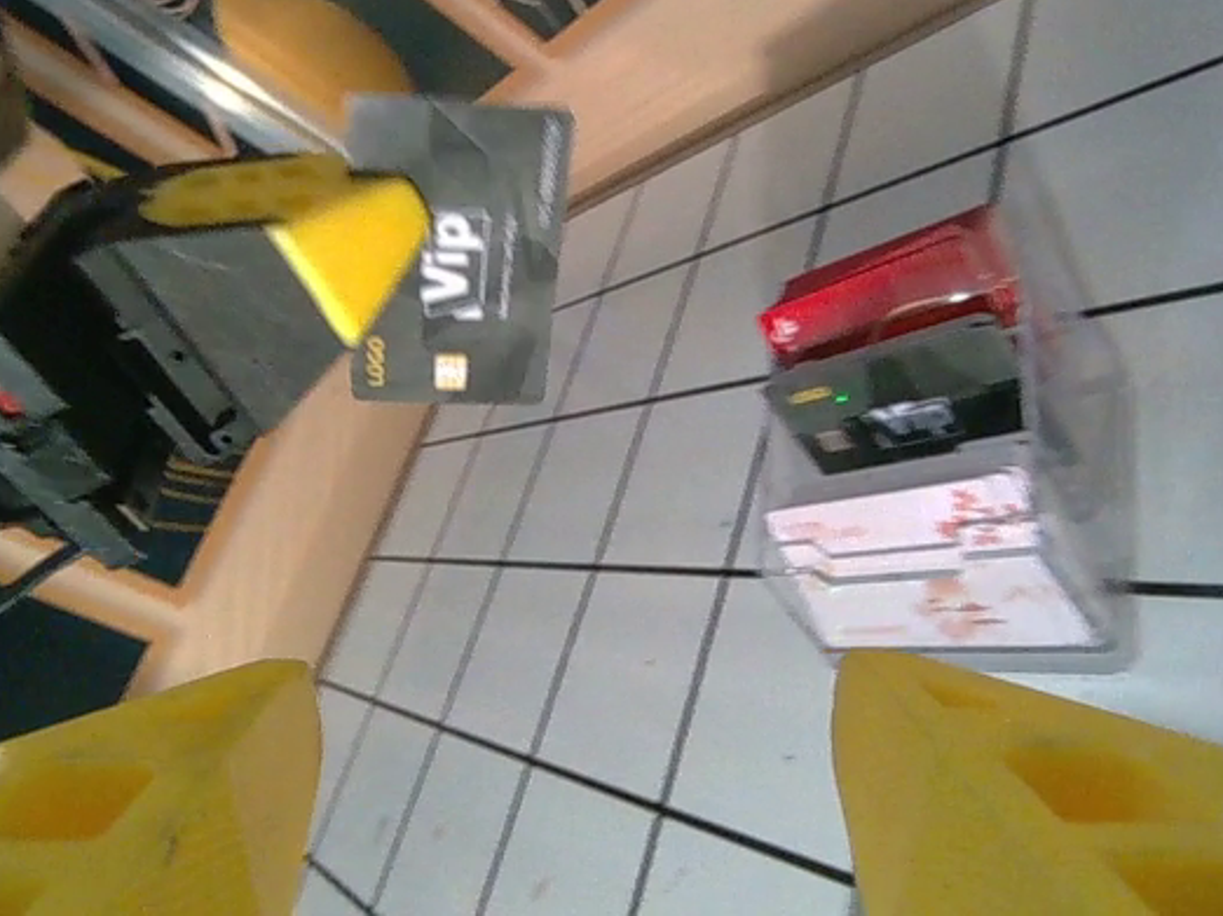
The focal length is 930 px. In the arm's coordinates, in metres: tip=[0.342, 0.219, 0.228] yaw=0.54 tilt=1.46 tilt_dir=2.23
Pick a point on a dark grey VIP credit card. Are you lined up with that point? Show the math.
Dark grey VIP credit card: at (460, 336)
Where the gripper would land if it went straight down: below the picture
Error right in the picture ≈ -0.059 m
Error up in the picture ≈ 0.150 m
Picture right, in the arm's axes = (cos(yaw), sin(yaw)) = (cos(0.54), sin(0.54)) = (0.858, 0.514)
Picture up, in the arm's axes = (-sin(yaw), cos(yaw)) = (-0.514, 0.858)
Move = error right × picture right + error up × picture up = -0.059 × (0.858, 0.514) + 0.150 × (-0.514, 0.858) = (-0.128, 0.098) m
Target = tip + move = (0.342, 0.219) + (-0.128, 0.098) = (0.214, 0.317) m
Distance to move = √((-0.128)² + 0.098²) = 0.161 m
Lined up (within 0.02 m)? 0.161 ≥ 0.02, so no
